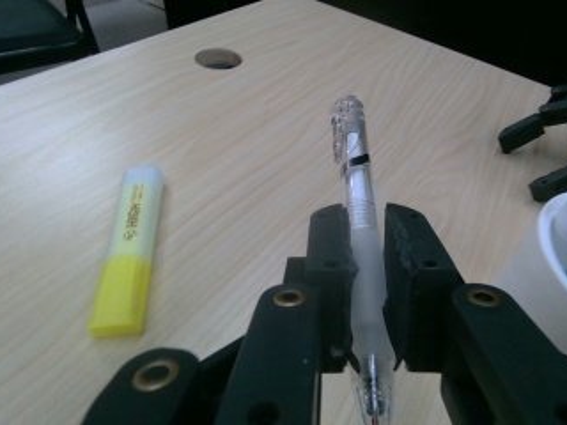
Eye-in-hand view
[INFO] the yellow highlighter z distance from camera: 19 centimetres
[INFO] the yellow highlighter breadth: 2 centimetres
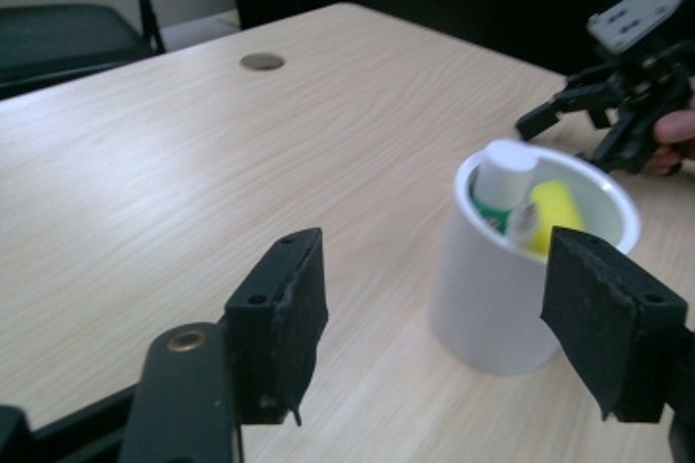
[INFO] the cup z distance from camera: 21 centimetres
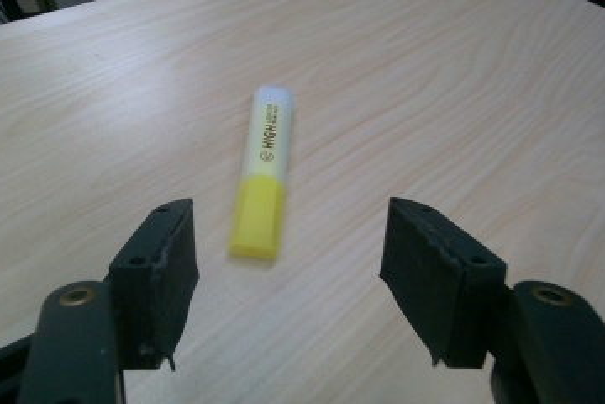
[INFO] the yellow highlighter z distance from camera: 17 centimetres
